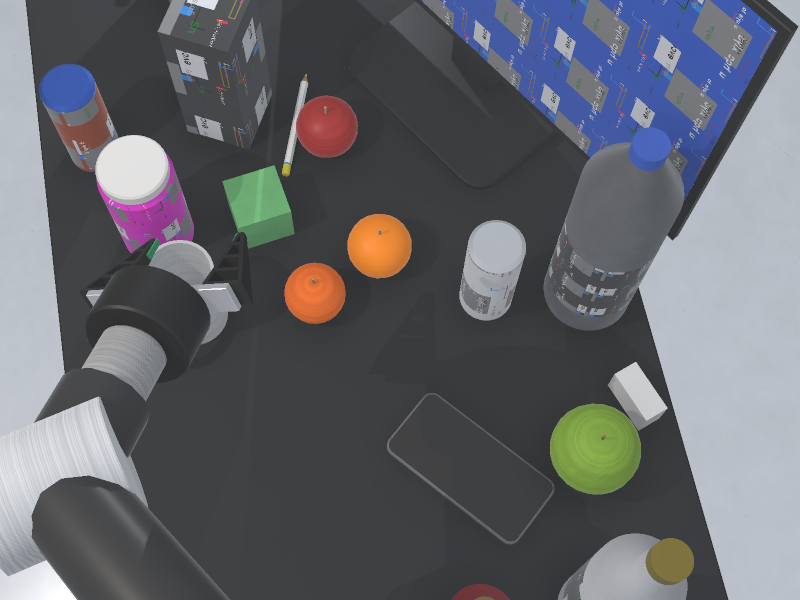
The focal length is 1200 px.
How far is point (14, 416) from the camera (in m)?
1.899
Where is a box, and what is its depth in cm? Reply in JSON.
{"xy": [218, 67], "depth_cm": 112.8}
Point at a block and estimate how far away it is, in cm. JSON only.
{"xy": [637, 396], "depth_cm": 114.4}
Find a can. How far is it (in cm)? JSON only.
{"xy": [77, 113], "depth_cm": 114.4}
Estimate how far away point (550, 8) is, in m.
1.053
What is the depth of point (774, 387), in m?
1.937
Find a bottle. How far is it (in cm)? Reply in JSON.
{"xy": [633, 571], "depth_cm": 88.1}
